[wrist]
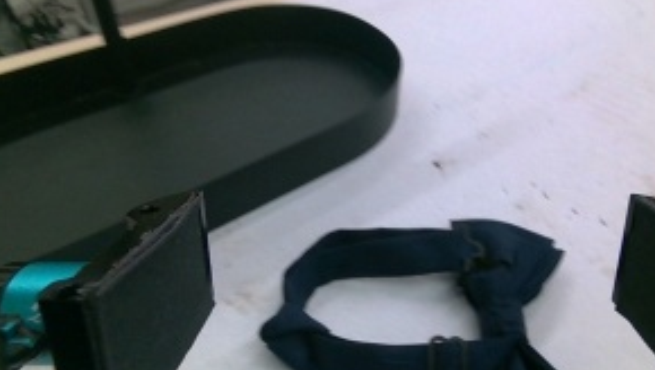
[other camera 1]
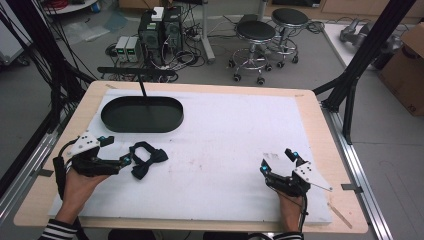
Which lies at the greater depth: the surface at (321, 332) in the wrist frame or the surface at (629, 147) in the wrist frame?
The surface at (629, 147) in the wrist frame
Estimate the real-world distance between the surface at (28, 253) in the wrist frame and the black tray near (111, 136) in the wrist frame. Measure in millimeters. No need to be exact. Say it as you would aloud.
Eighty-eight millimetres
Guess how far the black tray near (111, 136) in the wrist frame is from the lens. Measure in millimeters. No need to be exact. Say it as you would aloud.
Two hundred ninety-six millimetres
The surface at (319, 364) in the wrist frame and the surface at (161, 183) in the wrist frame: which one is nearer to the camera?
The surface at (319, 364) in the wrist frame
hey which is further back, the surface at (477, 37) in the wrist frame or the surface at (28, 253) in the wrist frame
The surface at (477, 37) in the wrist frame
